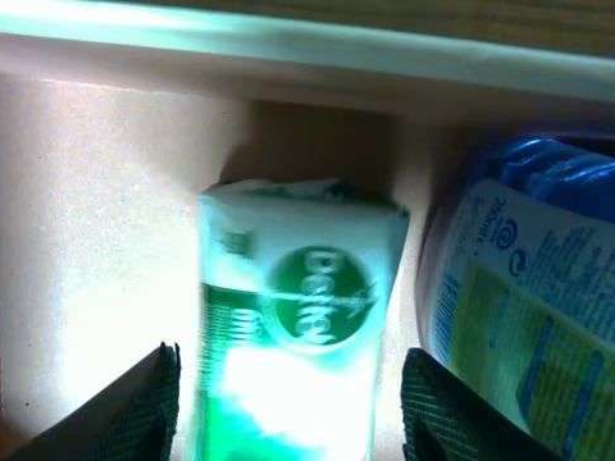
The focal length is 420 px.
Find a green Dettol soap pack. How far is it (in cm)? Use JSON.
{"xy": [303, 238], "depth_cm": 10.7}
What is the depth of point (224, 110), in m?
0.127
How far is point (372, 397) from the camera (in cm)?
12.0
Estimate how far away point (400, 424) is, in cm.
15.4
